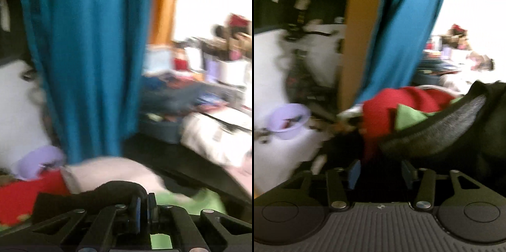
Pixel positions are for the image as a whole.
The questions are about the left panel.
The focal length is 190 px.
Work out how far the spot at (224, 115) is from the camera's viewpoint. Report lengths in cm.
50.9 cm from the camera.
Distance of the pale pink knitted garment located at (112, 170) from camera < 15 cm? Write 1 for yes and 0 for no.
0
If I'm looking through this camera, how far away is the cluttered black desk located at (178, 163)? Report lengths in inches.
Depth: 20.0 in.
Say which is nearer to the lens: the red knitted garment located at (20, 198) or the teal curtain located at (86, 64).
It looks like the red knitted garment is nearer.
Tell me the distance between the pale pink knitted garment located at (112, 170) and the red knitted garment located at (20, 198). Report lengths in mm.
Around 186 mm.
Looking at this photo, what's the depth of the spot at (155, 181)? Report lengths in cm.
Around 33.0 cm.
